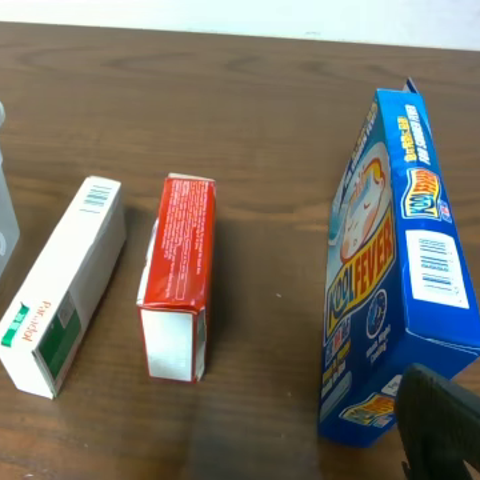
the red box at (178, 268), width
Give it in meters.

approximately 0.030 meters

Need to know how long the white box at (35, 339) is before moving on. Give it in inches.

approximately 5.0 inches

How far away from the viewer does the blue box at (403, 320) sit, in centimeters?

approximately 13.9 centimeters

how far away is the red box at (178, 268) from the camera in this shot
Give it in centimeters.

approximately 19.7 centimeters

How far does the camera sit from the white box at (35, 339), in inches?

approximately 7.6 inches

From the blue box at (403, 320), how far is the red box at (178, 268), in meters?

approximately 0.094 meters

